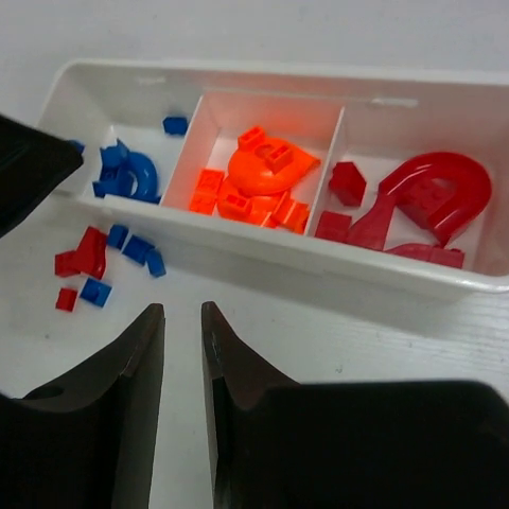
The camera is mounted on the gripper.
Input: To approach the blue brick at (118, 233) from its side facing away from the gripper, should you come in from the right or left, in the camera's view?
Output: left
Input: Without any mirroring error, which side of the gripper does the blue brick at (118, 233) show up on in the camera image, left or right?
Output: left
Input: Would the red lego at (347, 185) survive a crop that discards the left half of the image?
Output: yes
